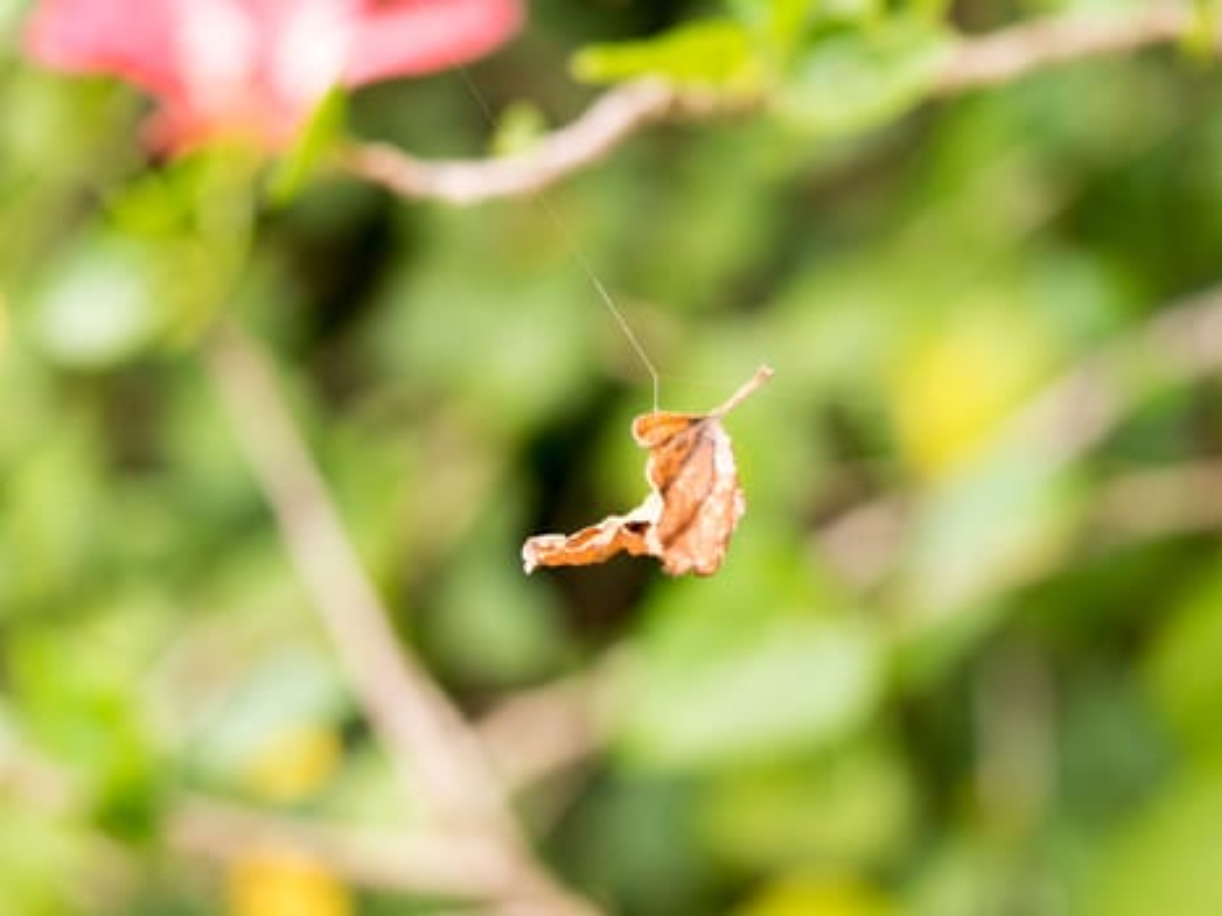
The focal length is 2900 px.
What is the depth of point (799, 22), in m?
0.392
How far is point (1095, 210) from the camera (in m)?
0.595
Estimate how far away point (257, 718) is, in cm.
56.7
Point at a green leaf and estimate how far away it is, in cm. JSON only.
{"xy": [749, 694], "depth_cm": 54.6}
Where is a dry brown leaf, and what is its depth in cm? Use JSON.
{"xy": [671, 501], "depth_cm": 31.4}
